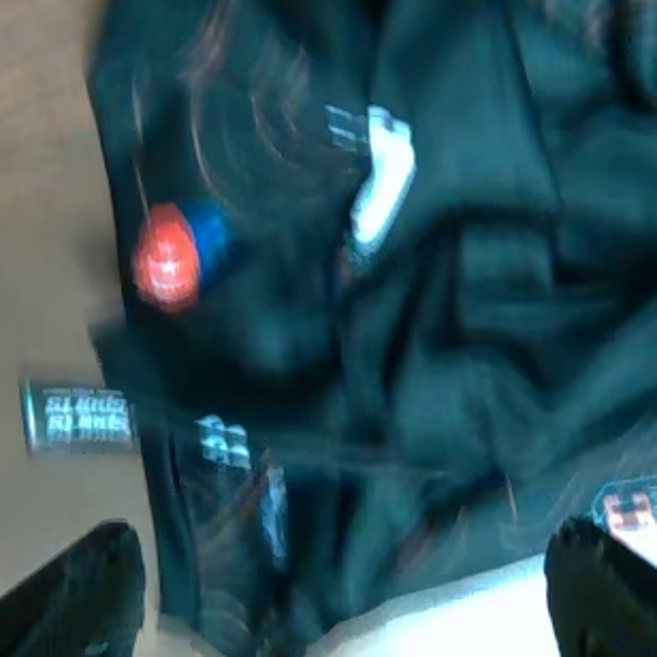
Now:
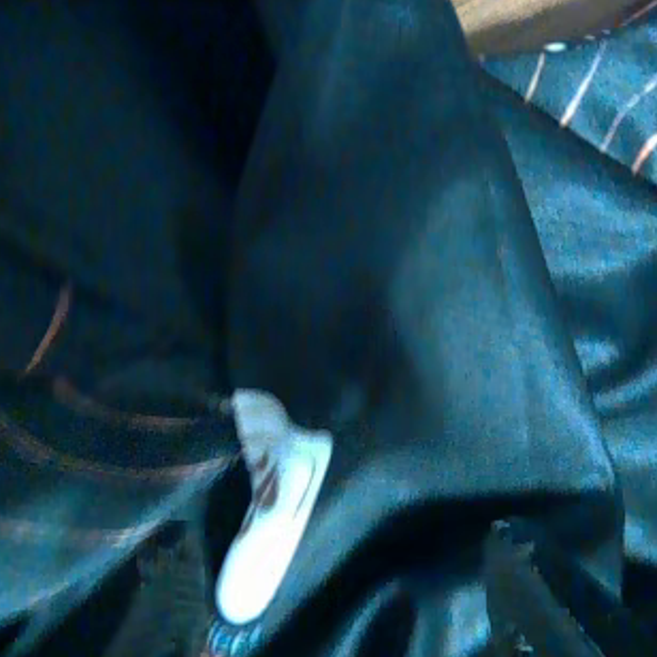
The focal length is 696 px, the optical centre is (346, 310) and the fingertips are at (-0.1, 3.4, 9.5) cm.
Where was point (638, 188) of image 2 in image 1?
[585, 50]
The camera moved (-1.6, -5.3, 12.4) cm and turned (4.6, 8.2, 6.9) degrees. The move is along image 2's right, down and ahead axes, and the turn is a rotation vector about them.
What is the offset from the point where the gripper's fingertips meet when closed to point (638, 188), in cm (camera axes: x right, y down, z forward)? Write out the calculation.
Same point in image 1: (585, 50)
Lens distortion: small
With the camera's turn undone = (585, 50) rotated by (-4.6, -8.2, -6.9) degrees = (446, 100)
Disparity in x = 446 - 638 = -192 px
Pixels from centre = 446 - 346 = 100 px
Depth = (focal length * move right - pixels from centre * move ahead) / disparity = (696 * (-1.6) - 100 * 12.4) / (-192) = (-1113.6 - 1240) / (-192) = -2353.6 / (-192) = 12.3 cm
Right of the camera = (x - centre x) * depth / focal length = (638 - 346) * 12.3 / 696 = 5.2 cm
Down from the camera = (y - centre y) * depth / focal length = (188 - 310) * 12.3 / 696 = -2.2 cm
From the fingertips = (right, down, depth) - fingertips = (5.2, -2.2, 12.3) - (-0.1, 3.4, 9.5) = (5.3, -5.6, 2.8) cm
Between the fingers? no
